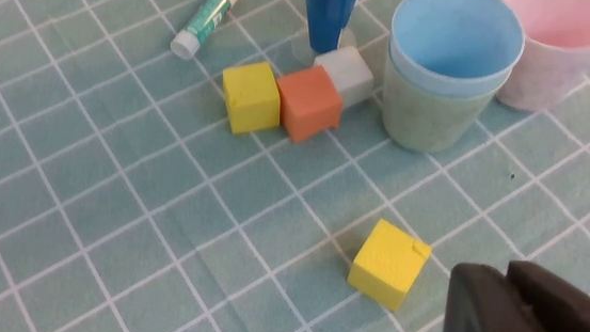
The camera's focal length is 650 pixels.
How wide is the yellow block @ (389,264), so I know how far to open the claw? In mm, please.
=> 35 millimetres
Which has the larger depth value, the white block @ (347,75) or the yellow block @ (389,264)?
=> the white block
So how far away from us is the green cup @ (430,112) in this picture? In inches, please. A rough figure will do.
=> 16 inches
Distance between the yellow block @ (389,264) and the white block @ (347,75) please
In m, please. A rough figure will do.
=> 0.15 metres
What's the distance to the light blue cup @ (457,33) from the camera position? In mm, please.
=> 429 millimetres
